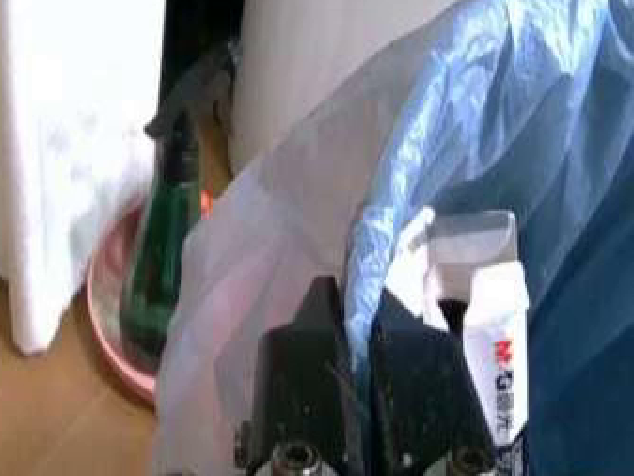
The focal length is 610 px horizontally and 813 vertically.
Relative to the camera, the point at (23, 463) sits at a depth of 48.6 cm.
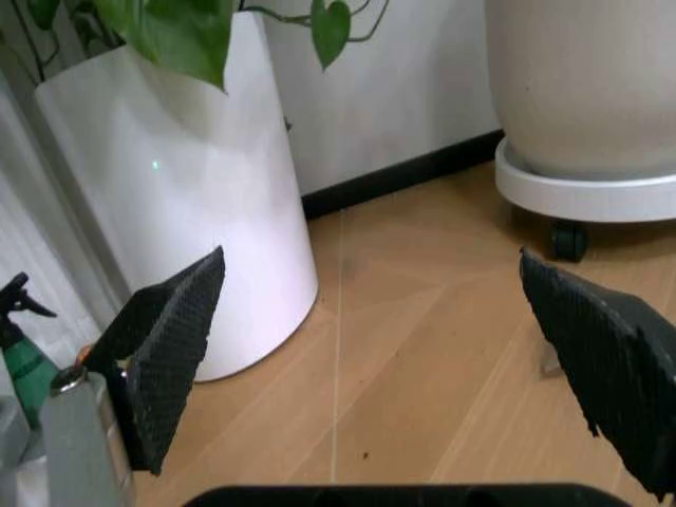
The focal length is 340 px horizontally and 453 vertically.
Relative to the camera, the point at (298, 404) sits at a depth of 52.7 cm.
